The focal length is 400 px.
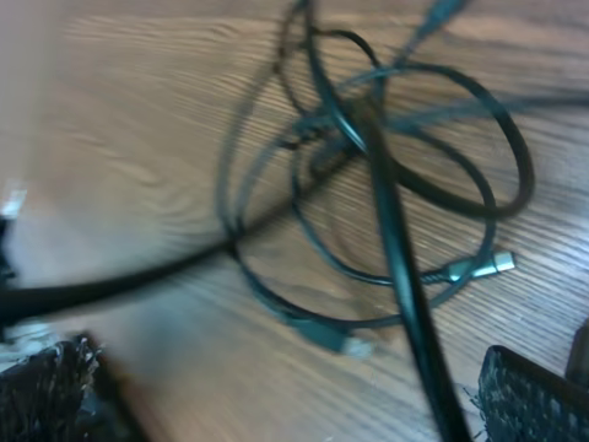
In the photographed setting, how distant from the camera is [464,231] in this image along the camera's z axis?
19.6 cm

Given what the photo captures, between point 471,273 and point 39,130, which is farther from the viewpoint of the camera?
point 39,130

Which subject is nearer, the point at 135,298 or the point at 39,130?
the point at 135,298

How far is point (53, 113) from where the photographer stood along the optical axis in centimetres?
65.3

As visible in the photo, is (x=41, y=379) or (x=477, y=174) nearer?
(x=41, y=379)

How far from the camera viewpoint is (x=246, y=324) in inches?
11.27

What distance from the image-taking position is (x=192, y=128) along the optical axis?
0.367m

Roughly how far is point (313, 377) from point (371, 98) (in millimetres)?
173

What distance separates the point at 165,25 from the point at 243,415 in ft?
1.311

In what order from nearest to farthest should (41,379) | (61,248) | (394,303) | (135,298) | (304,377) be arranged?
(41,379)
(394,303)
(304,377)
(135,298)
(61,248)

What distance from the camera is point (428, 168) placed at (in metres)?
0.213

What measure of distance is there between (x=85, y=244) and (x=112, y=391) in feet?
0.639

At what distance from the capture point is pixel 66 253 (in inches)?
20.86

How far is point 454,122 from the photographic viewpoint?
20.7cm

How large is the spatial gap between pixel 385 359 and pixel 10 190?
773 mm

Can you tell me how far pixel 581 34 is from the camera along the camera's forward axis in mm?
175

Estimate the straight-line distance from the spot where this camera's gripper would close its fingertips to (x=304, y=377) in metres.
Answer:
0.164

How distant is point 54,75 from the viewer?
677 mm

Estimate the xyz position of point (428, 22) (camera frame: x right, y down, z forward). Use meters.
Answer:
(0.076, -0.112, 0.224)

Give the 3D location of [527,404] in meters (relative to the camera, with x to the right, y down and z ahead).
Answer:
(0.046, 0.036, 0.079)

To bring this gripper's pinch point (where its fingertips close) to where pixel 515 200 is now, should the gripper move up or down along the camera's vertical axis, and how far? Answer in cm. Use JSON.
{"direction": "up", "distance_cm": 4.4}

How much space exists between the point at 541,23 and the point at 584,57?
0.088 ft

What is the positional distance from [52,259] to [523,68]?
0.603m

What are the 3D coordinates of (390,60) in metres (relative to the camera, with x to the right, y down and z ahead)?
(0.057, -0.095, 0.237)

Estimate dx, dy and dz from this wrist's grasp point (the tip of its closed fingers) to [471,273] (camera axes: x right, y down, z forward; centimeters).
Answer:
(8.6, -0.9, 9.6)

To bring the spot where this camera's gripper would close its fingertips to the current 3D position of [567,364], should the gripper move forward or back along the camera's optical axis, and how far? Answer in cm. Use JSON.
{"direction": "forward", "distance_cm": 6.6}

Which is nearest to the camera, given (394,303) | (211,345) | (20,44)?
(394,303)
